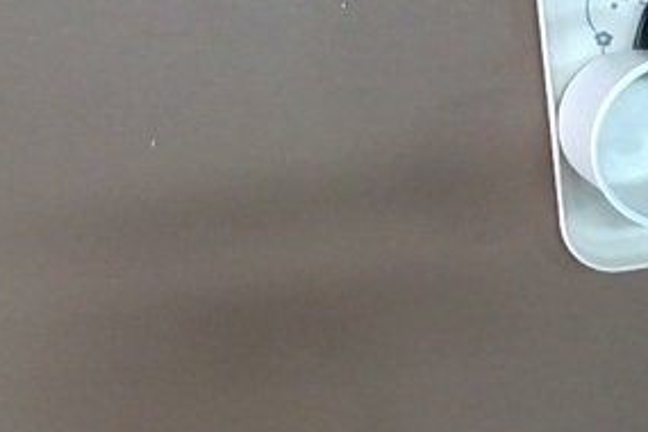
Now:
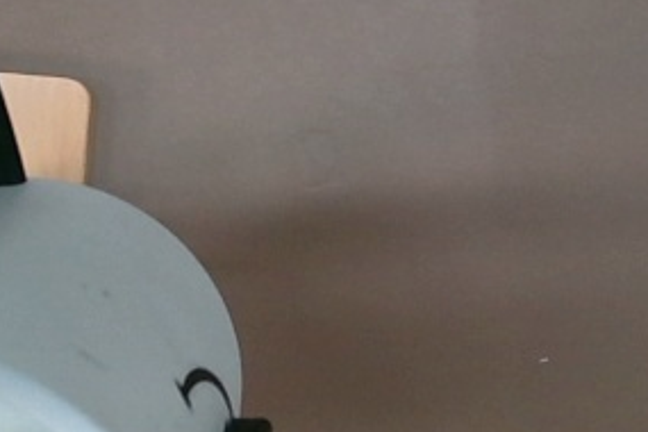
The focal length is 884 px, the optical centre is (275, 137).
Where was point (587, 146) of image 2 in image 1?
out of view
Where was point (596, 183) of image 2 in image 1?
out of view
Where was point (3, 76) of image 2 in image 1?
out of view
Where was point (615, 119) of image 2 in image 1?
out of view
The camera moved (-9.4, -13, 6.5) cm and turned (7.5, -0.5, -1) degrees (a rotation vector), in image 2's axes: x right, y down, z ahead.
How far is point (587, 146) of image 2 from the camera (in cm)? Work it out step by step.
Same point in image 1: out of view, so can't triangulate
Estimated depth: about 46.7 cm
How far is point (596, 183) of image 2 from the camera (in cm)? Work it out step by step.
Same point in image 1: out of view, so can't triangulate
Estimated depth: about 46.8 cm
